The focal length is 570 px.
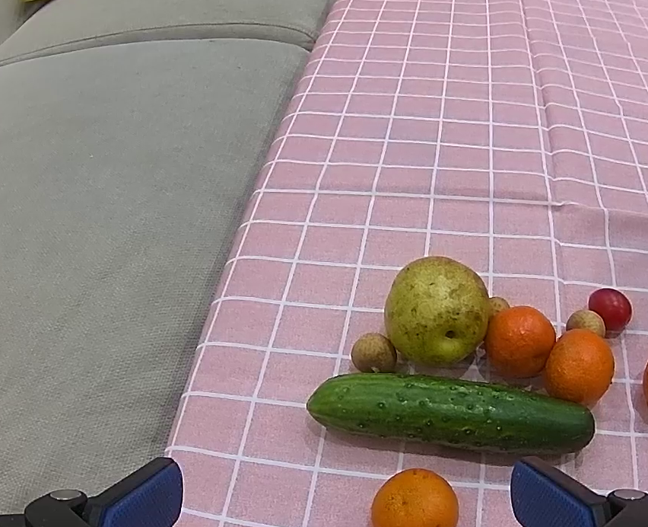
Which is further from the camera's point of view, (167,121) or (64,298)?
(167,121)

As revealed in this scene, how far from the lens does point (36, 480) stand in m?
0.323

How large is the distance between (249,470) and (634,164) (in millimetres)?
416

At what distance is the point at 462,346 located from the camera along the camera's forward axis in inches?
12.15

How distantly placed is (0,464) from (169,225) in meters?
0.241

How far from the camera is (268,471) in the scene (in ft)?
1.025

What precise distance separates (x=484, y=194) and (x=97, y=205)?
34.2 centimetres

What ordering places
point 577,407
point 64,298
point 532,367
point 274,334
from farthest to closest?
point 64,298 → point 274,334 → point 532,367 → point 577,407

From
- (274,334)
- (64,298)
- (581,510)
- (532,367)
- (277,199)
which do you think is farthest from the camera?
(277,199)

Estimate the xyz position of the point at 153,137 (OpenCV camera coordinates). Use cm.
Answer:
(-17.7, -13.4, 56.6)

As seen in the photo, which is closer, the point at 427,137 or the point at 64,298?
the point at 64,298

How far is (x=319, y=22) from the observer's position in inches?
30.36

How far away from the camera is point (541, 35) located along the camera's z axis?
638 mm

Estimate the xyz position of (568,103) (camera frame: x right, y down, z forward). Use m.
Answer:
(0.244, -0.168, 0.524)

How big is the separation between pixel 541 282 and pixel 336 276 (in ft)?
0.477

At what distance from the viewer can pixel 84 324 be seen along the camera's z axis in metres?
0.406

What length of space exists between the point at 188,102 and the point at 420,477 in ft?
1.616

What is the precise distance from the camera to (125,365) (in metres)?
0.386

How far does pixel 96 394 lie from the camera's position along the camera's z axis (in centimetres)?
36.7

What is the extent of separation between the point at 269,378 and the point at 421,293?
115 mm

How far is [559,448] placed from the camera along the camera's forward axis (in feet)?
0.908

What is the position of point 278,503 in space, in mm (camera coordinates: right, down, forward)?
(-26, 134, 298)

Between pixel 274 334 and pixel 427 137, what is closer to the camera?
pixel 274 334
